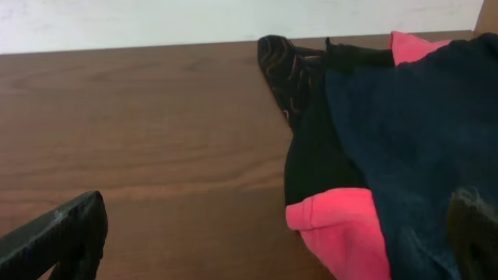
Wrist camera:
### Does the dark navy garment at (469, 147) sit on the left-hand side of the gripper in this picture? Reply YES or NO.
NO.

### Robot, how far forward along the tool axis is the dark navy garment at (469, 147) from your fingertips? I need it in m. Round it. Just the number.
0.21

